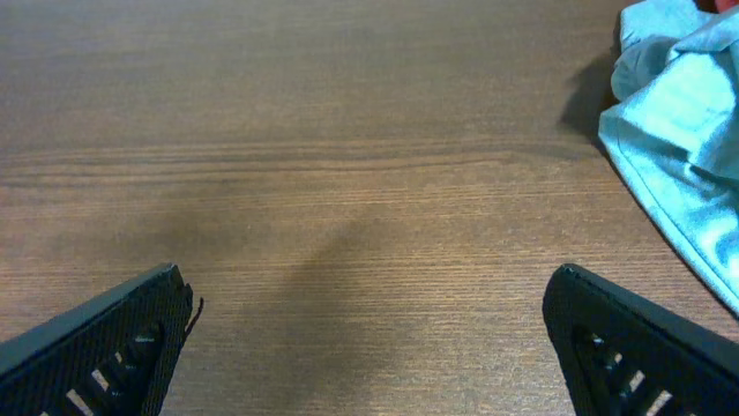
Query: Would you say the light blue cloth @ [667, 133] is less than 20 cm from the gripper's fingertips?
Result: nope
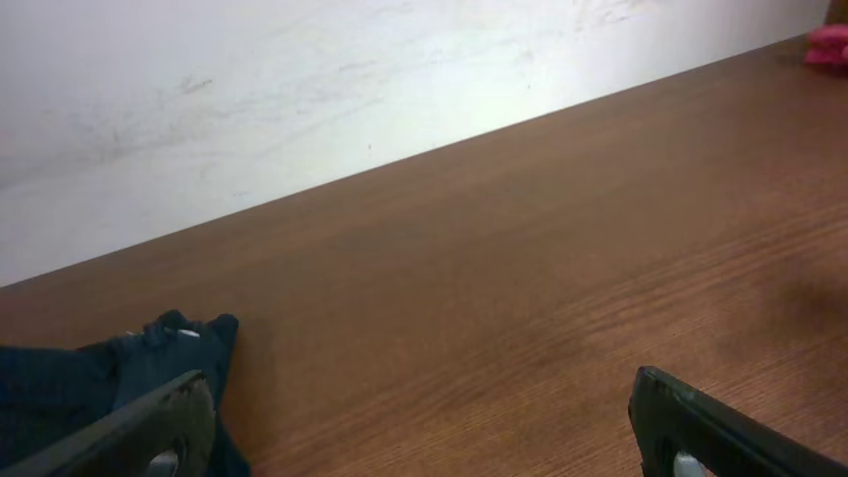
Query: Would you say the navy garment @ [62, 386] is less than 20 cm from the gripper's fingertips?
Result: nope
